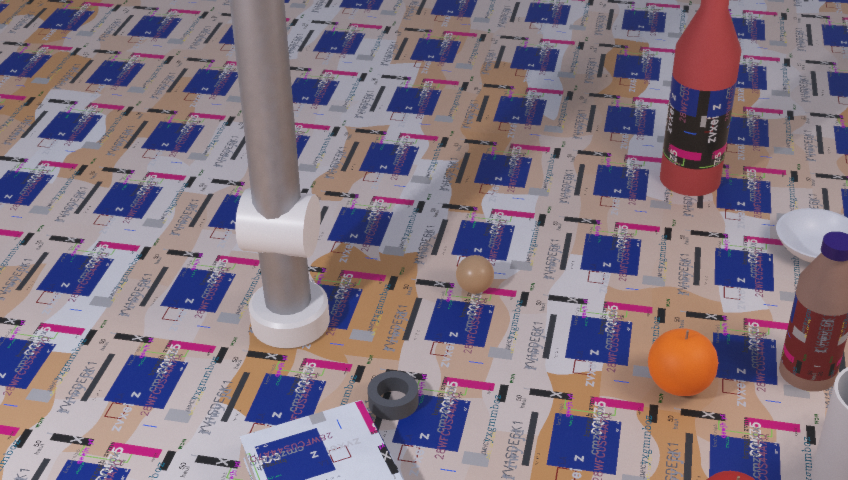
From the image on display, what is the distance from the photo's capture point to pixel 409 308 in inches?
51.40

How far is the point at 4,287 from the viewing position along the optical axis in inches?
53.12

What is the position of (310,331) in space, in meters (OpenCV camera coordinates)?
(-0.121, 0.097, 1.249)

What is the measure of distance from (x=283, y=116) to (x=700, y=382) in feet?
1.578

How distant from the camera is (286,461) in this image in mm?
1089

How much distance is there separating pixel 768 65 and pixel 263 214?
895 millimetres

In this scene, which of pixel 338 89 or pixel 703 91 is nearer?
pixel 703 91

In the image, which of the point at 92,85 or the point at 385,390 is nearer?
the point at 385,390

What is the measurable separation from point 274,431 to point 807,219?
69.0 cm

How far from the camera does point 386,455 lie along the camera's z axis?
3.583 ft

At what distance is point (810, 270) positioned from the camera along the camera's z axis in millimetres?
1132

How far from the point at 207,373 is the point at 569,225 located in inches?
18.63

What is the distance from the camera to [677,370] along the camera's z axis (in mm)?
1151

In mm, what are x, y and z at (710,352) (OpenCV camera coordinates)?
(283, 111, 1160)

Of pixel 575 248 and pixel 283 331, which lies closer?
pixel 283 331

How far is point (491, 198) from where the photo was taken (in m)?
1.470

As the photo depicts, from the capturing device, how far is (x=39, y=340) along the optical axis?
4.185 ft
